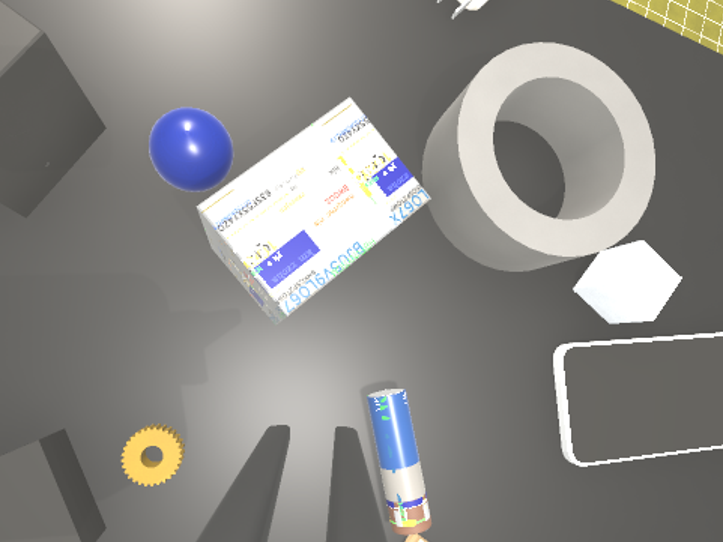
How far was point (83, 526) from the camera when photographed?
193 millimetres

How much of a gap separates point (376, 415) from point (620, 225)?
15.9 centimetres

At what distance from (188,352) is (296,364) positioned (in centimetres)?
5.6

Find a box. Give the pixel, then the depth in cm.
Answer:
[310, 209], 18.3 cm

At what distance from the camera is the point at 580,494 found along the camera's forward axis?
10.79 inches

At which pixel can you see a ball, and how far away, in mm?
(191, 149), 214 mm

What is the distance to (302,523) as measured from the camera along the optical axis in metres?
0.235

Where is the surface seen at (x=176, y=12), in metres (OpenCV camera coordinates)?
(-0.102, -0.141, 0.263)

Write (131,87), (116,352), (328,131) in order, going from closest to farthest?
(328,131) → (116,352) → (131,87)

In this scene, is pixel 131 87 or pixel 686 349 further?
pixel 686 349

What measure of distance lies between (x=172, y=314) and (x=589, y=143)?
251 millimetres

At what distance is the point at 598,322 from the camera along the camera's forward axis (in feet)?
0.968

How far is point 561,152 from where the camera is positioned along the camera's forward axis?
30.2cm

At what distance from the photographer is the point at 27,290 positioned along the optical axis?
22.2 centimetres

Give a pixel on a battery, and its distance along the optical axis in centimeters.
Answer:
(399, 461), 23.1 centimeters

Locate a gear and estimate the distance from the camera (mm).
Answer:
[145,464], 213 mm

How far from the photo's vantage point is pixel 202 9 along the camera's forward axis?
0.267 metres

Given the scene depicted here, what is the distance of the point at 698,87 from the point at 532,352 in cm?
22.6

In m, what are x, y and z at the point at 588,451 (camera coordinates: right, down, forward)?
(0.131, 0.105, 0.271)

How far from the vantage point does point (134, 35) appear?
0.838 ft
